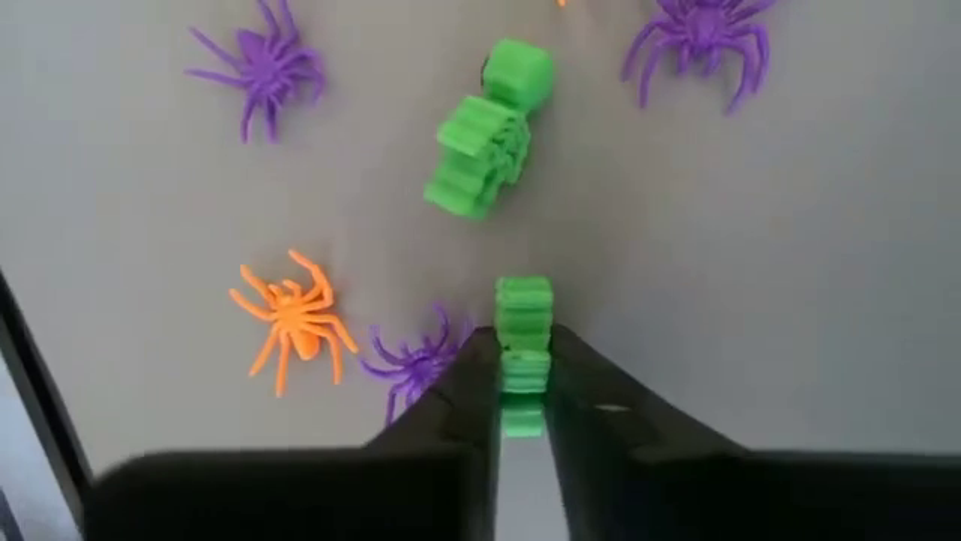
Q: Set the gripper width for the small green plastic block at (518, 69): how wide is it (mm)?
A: 14 mm
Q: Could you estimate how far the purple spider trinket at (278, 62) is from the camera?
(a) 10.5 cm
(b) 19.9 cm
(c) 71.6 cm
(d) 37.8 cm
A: (a)
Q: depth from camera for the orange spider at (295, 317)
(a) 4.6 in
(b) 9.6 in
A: (a)
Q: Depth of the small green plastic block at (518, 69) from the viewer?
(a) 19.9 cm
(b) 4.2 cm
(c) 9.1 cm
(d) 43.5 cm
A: (c)
